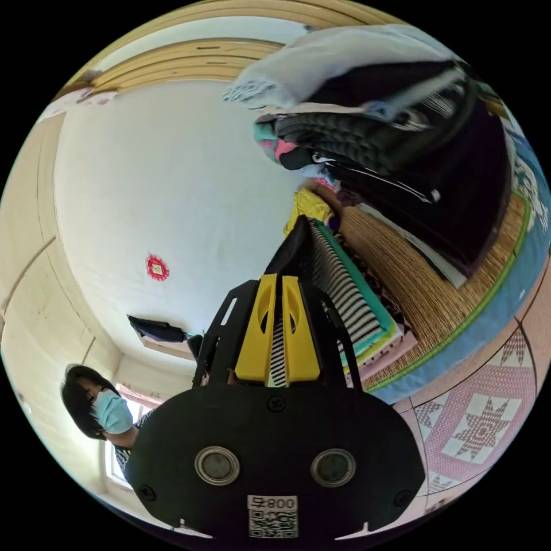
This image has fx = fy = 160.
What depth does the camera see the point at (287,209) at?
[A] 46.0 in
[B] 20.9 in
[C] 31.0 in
A
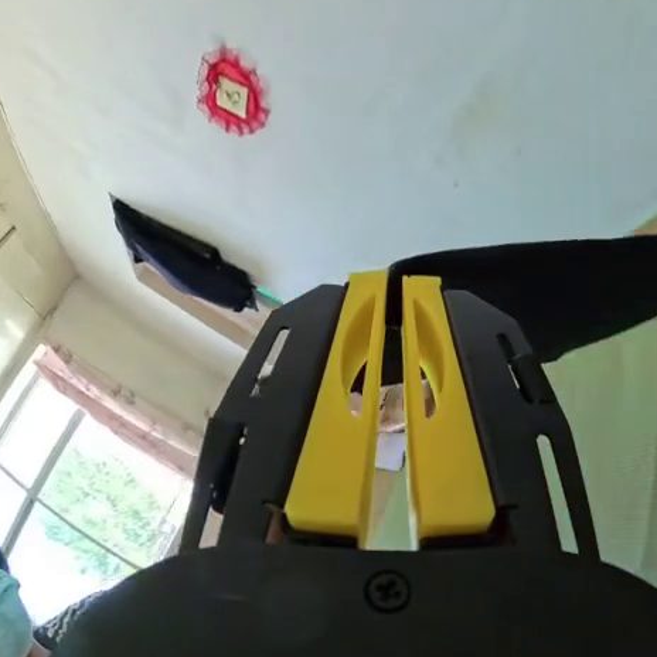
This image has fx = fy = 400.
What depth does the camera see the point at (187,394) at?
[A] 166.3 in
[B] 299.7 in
A
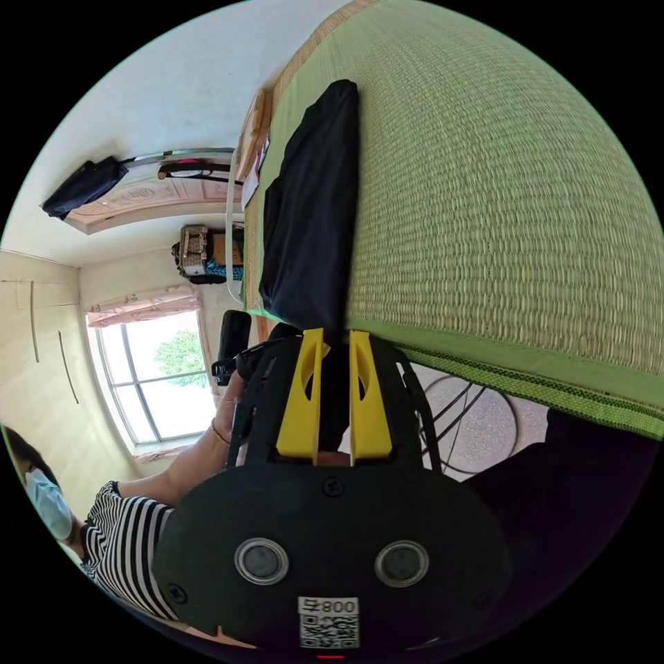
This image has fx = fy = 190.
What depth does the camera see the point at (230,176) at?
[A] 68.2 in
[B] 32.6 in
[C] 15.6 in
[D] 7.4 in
B
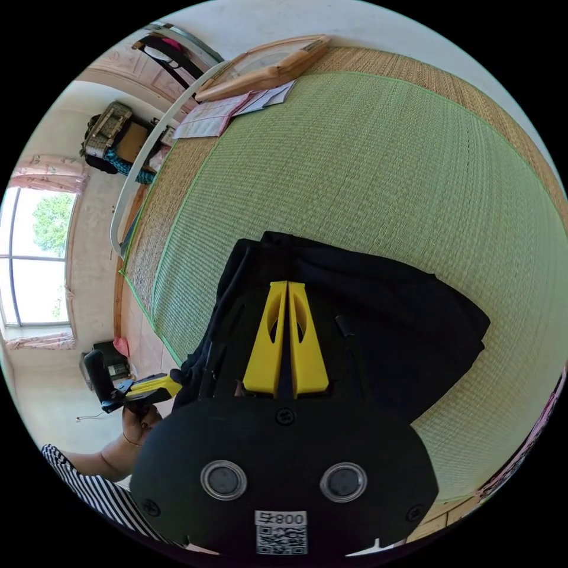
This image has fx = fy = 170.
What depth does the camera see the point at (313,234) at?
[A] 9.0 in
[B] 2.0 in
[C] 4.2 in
A
